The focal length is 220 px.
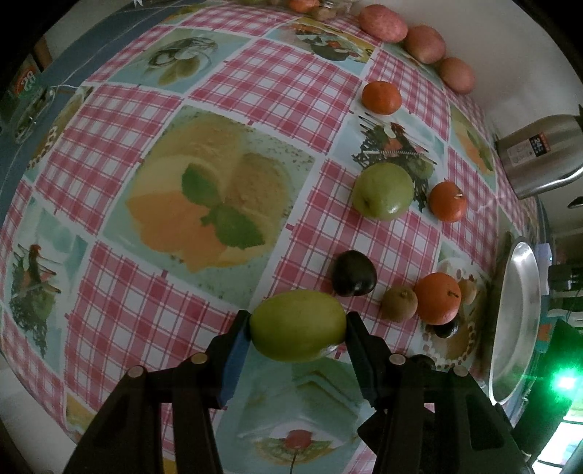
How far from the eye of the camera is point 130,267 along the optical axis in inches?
4.40

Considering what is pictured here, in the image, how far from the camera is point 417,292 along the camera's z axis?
0.14 m

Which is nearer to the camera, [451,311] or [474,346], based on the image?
[451,311]

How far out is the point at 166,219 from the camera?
0.396 ft

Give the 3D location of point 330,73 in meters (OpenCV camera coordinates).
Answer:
(0.035, -0.181, 0.164)

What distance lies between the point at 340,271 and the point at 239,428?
0.402 feet

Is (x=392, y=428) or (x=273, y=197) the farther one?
(x=273, y=197)

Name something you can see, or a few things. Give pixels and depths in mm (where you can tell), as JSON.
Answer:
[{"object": "steel kettle", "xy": [536, 153]}, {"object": "kiwi", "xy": [399, 302], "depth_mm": 131}, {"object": "green fruit", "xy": [298, 325], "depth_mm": 97}, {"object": "dark plum", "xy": [354, 274], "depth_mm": 125}]

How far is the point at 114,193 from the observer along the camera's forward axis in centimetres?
11.2

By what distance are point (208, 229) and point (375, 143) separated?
0.15 metres

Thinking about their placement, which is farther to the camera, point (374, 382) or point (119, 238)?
point (119, 238)

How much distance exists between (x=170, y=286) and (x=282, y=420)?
0.11 metres

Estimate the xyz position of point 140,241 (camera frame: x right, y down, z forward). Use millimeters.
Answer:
(-96, -10, 115)

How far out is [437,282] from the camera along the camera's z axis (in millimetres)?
135

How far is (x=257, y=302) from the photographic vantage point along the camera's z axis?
0.13 m

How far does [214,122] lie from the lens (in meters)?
0.13

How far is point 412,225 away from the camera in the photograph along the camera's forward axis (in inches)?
6.47

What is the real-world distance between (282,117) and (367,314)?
0.516ft
